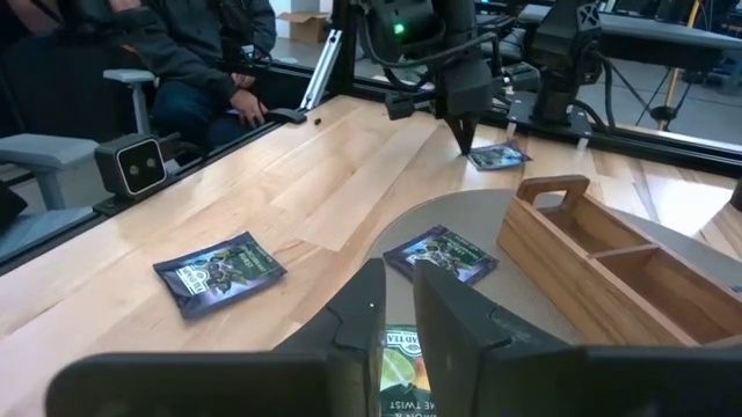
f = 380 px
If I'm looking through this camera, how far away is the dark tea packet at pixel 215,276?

~26.9 cm.

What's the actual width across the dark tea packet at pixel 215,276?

~7.3 cm.

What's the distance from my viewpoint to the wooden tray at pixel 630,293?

~22.7 cm.

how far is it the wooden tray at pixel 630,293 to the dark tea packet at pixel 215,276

~27.3 cm.

